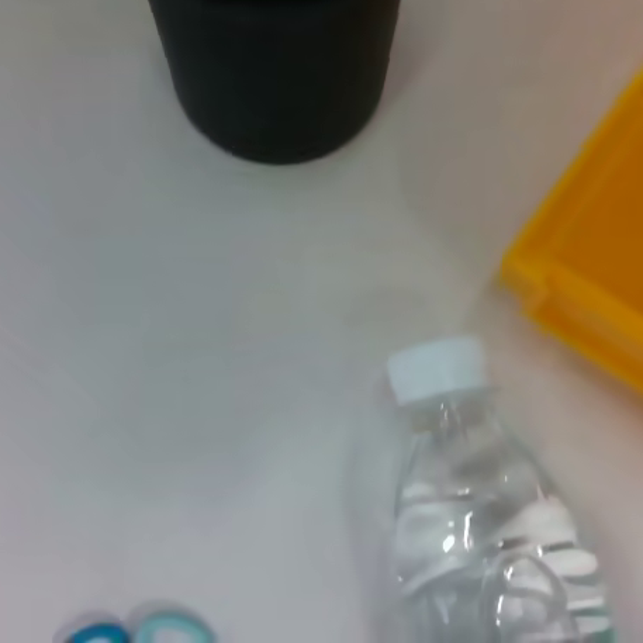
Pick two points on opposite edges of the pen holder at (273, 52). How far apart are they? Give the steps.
True span: about 7.0 cm
Edge pixels: (169, 66), (387, 66)
Apparent span = 387 - 169 = 218 px
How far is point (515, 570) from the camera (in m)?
0.24
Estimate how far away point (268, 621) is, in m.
0.28
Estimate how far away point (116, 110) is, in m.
0.32
